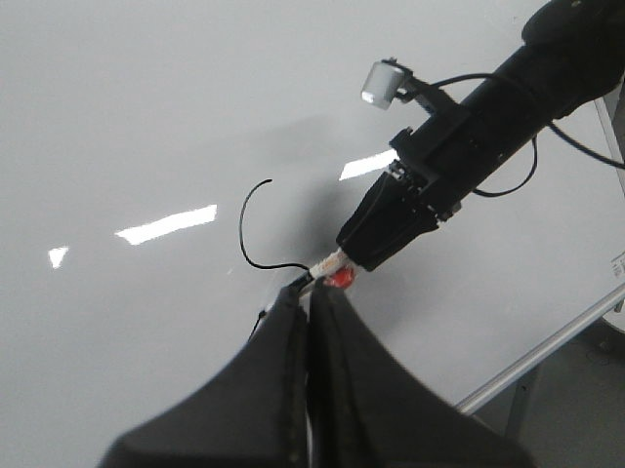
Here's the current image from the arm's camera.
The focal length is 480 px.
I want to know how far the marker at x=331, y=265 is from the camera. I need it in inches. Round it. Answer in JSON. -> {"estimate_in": 15}
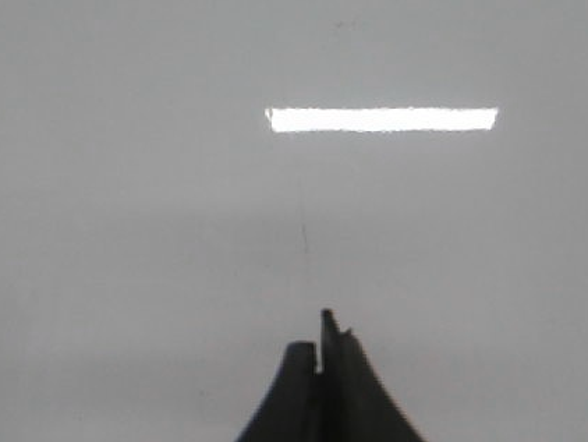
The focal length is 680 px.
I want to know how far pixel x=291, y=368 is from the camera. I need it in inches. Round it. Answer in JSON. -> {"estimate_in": 4}
